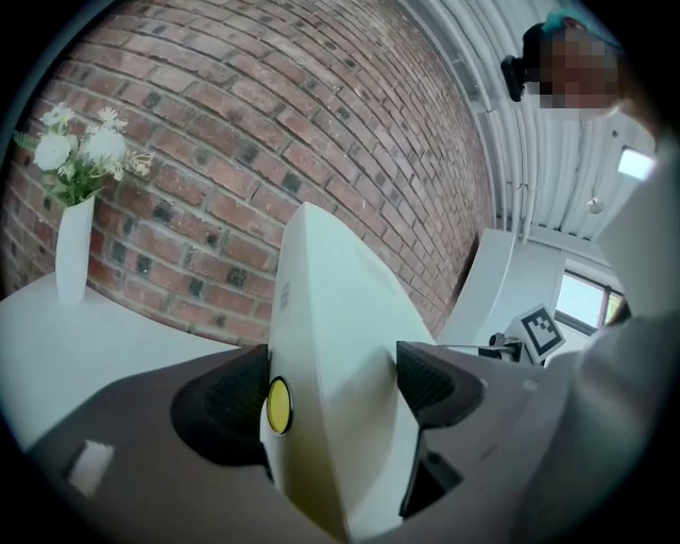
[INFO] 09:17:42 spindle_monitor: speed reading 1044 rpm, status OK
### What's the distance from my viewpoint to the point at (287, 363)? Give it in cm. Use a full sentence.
In this image, the depth of the point at (287, 363) is roughly 8.1 centimetres.

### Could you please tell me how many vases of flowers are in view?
Just one

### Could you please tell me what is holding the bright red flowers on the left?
The flowers are actually white, and they're in a white vase.

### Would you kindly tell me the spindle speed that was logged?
The logged spindle speed was 1044 rpm.

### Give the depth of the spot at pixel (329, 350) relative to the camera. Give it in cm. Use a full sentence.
From where the picture was taken, the spot at pixel (329, 350) is about 8.0 centimetres away.

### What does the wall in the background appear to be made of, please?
Brick

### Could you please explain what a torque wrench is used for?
A torque wrench is used to tighten bolts or nuts to a specific torque.

